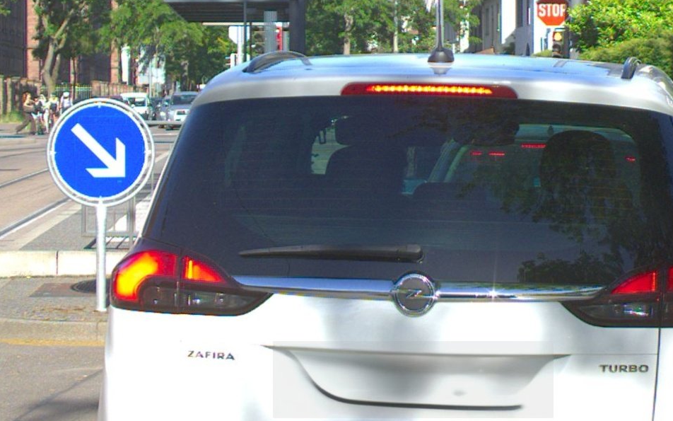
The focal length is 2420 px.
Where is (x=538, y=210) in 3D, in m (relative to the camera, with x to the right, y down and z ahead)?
(0.50, 0.00, 5.96)

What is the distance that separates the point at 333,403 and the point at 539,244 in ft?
2.11

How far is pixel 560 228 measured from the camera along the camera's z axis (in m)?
5.98

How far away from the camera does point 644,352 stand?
233 inches

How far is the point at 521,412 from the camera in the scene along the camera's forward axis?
19.9 feet

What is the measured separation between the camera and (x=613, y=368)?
596cm

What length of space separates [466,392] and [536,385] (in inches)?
8.8

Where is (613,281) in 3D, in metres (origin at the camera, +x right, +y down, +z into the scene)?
(0.70, 0.18, 6.10)

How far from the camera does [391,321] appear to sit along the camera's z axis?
596 cm

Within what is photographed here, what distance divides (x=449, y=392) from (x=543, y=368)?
27 cm

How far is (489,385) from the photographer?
5.99 meters

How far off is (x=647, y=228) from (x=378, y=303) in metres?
0.69

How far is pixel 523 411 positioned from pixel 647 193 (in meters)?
0.62

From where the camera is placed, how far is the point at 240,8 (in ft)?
116

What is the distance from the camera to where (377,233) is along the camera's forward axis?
595cm

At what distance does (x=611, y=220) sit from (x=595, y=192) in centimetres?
10

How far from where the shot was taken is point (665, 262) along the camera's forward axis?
596 cm

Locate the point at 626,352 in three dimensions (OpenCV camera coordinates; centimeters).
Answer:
(71, 34, 592)
